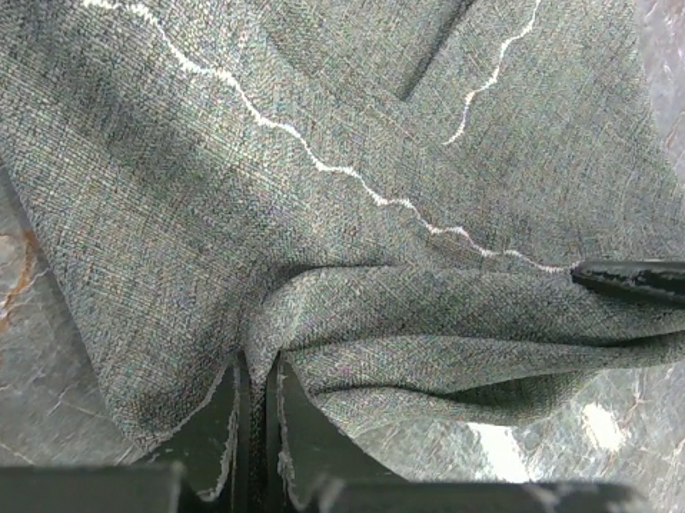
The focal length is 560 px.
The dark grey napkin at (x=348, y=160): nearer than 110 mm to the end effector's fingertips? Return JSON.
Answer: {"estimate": true}
